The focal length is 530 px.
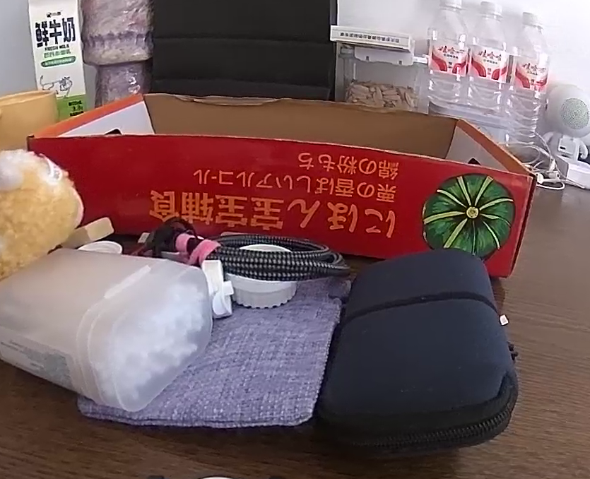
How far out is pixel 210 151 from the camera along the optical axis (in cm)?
31.1

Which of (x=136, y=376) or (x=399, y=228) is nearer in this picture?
(x=136, y=376)

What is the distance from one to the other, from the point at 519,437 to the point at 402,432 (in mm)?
77

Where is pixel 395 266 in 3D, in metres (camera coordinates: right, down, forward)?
(0.050, 0.012, 0.258)

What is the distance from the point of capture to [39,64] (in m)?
0.678

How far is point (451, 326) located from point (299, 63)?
22.71 inches

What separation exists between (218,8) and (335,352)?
0.623 m

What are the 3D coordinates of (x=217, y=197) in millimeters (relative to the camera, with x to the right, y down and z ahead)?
(-47, -26, 323)

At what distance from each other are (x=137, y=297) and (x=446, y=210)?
0.200 m

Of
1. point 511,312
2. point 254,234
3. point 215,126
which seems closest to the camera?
point 511,312

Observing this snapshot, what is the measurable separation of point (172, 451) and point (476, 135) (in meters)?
0.373

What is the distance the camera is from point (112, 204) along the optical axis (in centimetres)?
33.0

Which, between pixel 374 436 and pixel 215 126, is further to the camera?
pixel 215 126

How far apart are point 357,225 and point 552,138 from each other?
572 millimetres

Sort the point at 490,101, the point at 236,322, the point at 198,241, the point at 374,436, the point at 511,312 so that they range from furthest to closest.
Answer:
the point at 490,101, the point at 511,312, the point at 198,241, the point at 236,322, the point at 374,436

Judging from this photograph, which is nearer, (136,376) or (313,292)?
(136,376)

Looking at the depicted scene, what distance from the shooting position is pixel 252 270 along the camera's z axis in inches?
10.08

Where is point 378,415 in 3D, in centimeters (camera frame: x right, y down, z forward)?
(2.8, 5.5, 16.1)

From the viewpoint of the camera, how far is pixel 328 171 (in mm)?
310

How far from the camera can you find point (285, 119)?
52.2 centimetres

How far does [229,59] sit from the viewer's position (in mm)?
712

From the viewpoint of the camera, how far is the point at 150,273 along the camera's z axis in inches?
7.90

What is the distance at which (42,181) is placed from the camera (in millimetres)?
208
